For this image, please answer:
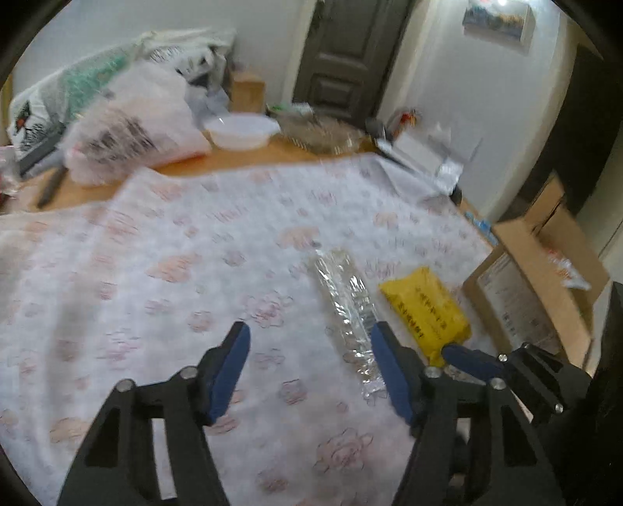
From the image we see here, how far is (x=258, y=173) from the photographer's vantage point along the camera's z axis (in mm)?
327

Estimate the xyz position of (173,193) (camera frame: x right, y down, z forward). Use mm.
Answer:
(-179, -91, 263)

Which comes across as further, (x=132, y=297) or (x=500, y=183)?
(x=500, y=183)

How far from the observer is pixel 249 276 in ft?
0.69

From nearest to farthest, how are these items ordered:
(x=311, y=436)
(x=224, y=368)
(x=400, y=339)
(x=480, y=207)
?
(x=224, y=368) → (x=311, y=436) → (x=400, y=339) → (x=480, y=207)

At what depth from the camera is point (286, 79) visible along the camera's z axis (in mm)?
1299

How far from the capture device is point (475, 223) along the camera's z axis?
0.40 meters

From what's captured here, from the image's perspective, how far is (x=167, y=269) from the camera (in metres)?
0.19

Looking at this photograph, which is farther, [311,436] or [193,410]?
[311,436]

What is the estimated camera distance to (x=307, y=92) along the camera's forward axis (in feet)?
5.22

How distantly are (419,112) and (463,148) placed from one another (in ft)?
1.83

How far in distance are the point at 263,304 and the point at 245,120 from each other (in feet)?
1.31

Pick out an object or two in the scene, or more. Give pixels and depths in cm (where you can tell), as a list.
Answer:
- flowered tablecloth [164, 249]: 20.7 cm
- yellow packet [425, 308]: 20.7 cm
- clear packet [345, 304]
- white plastic bag [129, 129]: 19.7 cm
- white bowl [241, 130]: 38.0 cm
- glass dish [319, 132]

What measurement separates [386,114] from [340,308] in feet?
7.35

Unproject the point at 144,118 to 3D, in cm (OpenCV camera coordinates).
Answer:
(-20.7, -18.1, 20.1)

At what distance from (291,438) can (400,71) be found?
2.40m

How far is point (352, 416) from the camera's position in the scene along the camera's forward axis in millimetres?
148

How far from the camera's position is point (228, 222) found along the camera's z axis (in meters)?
0.25
